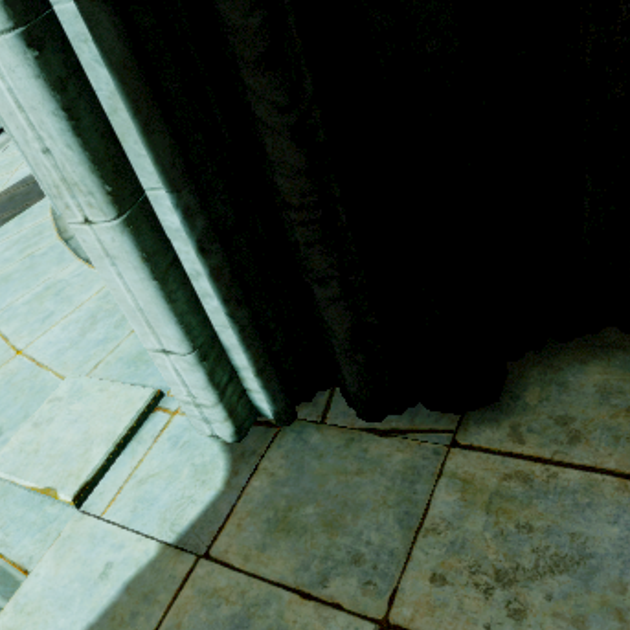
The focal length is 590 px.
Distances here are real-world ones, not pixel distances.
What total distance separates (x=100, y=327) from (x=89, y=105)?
7.78ft

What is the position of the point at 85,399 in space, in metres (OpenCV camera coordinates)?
(-1.37, 0.50, 3.31)

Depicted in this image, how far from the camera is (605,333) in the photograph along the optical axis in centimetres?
272

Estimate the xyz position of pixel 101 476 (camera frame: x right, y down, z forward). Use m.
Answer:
(-1.11, 0.84, 2.86)

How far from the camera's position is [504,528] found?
2.11 metres

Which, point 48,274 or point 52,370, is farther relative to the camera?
point 48,274

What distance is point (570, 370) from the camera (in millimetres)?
2608

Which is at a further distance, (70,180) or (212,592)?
(212,592)

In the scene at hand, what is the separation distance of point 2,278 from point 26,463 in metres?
2.86

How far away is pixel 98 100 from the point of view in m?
1.97

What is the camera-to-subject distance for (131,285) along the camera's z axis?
7.48 ft

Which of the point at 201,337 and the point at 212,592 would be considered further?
the point at 201,337

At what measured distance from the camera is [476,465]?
2342mm

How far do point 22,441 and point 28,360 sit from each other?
0.98m

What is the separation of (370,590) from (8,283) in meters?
4.46

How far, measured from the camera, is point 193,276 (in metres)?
2.39

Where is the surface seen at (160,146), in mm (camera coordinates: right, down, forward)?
(-521, -551, 1967)

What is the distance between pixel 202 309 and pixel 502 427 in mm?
1328

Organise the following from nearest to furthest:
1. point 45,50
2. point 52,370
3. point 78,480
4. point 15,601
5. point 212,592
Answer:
point 45,50
point 212,592
point 15,601
point 78,480
point 52,370

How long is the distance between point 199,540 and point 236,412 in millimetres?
622

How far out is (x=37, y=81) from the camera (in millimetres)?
1788

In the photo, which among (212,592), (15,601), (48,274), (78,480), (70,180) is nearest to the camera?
(70,180)

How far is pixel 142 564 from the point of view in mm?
2353
